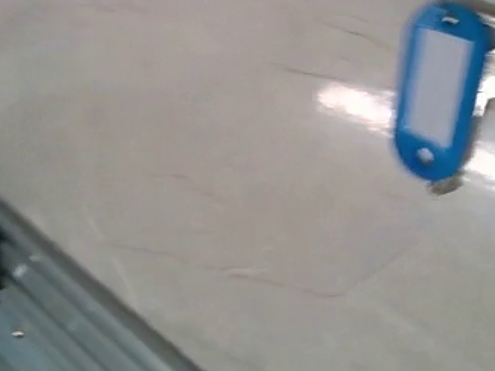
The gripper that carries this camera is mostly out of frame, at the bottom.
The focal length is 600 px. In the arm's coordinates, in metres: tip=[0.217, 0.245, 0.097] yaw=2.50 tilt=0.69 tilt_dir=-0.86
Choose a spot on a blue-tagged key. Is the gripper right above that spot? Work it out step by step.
Blue-tagged key: at (442, 90)
Where the gripper would land: (473, 179)
Gap right in the picture: about -0.010 m
Gap up in the picture: about 0.024 m
Picture right, in the arm's axes = (cos(yaw), sin(yaw)) = (cos(2.50), sin(2.50)) = (-0.801, 0.598)
Picture up, in the arm's axes = (-sin(yaw), cos(yaw)) = (-0.598, -0.801)
Move = gap right * picture right + gap up * picture up = -0.010 * (-0.801, 0.598) + 0.024 * (-0.598, -0.801) = (-0.006, -0.025) m
New position = tip + move = (0.217, 0.245) + (-0.006, -0.025) = (0.211, 0.220) m
Length of the move = sqrt((-0.006)^2 + (-0.025)^2) = 0.026 m
Lined up (within 0.02 m)? 0.026 >= 0.02, so no
